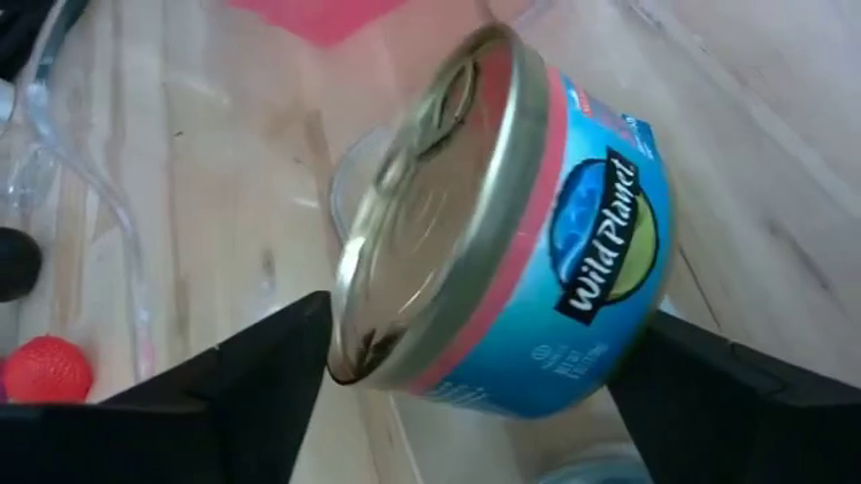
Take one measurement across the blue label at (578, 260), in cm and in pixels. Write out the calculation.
Physical span ≈ 6.3 cm
Endpoints: (511, 414), (640, 121)
Span in the image = √((640 − 511)² + (414 − 121)²) = 320 px
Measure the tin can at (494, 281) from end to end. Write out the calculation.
Physical span ≈ 6.3 cm
Endpoints: (435, 400), (587, 96)
Span in the image = √((587 − 435)² + (400 − 96)²) = 340 px
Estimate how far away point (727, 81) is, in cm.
12.9
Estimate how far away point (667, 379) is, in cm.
7.7
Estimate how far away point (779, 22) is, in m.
0.126
